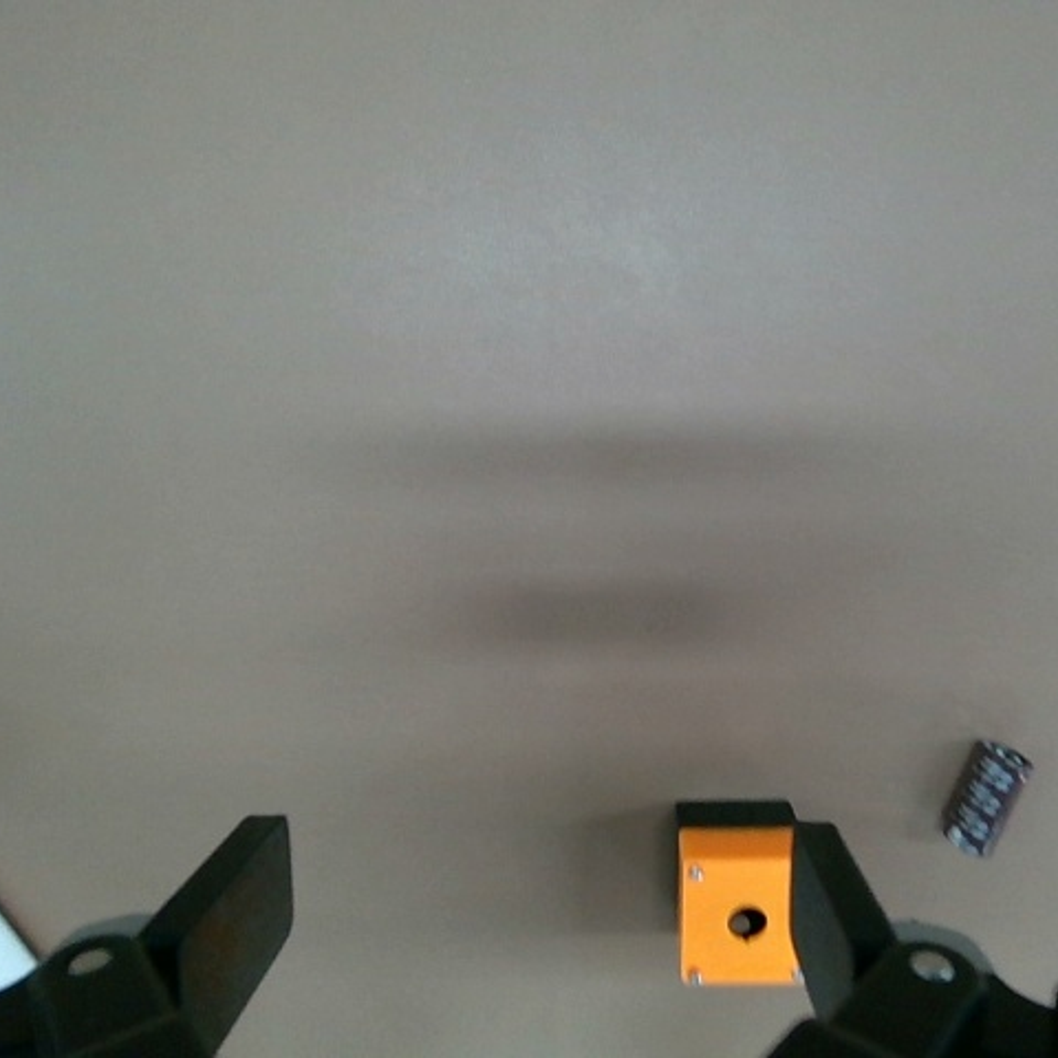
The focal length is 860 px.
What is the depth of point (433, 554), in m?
0.486
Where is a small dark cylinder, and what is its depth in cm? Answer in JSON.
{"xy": [984, 794], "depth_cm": 49.8}
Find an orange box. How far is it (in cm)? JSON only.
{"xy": [739, 904], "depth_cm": 46.7}
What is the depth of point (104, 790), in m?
0.521
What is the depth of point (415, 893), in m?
0.536
